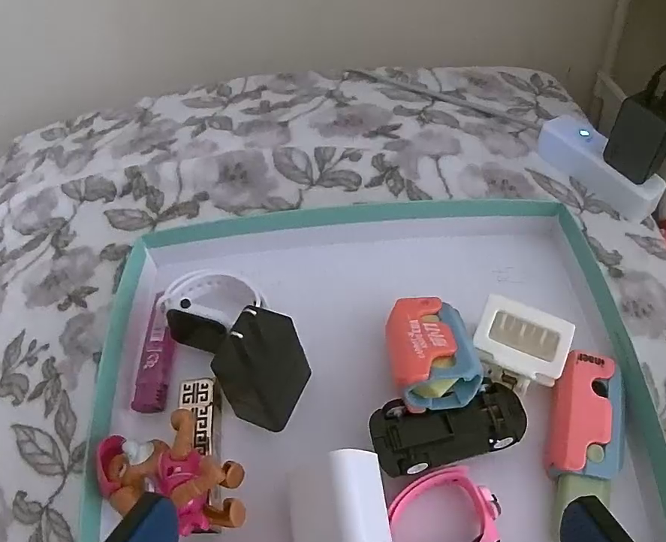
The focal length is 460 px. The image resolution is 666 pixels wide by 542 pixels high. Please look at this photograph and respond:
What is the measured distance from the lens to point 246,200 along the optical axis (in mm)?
362

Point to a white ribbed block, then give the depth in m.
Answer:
[522,339], 0.228 m

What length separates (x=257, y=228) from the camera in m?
0.307

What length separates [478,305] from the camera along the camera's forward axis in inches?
10.86

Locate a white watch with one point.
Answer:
[206, 301]

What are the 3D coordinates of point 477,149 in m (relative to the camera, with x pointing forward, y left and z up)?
(0.387, -0.125, 0.111)

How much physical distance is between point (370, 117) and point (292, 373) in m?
0.291

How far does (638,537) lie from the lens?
0.172 metres

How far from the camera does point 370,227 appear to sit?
0.310 m

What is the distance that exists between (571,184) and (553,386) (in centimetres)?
20.8

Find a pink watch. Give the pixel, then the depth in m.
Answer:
(444, 534), 0.189 m

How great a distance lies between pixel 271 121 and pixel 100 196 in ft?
0.582

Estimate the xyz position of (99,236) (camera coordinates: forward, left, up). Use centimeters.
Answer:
(35.6, 19.6, 3.7)

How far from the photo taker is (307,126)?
1.402 feet

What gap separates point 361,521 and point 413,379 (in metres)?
0.066

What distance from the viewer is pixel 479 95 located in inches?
18.05

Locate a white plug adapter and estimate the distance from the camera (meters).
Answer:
(339,502), 0.168 meters

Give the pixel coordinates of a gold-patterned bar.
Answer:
(198, 407)

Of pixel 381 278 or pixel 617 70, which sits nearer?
pixel 381 278

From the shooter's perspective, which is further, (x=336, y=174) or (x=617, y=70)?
(x=617, y=70)

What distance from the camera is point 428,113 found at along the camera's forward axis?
1.419ft

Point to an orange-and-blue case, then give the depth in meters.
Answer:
(432, 353), 0.208 meters

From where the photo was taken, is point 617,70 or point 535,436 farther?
point 617,70
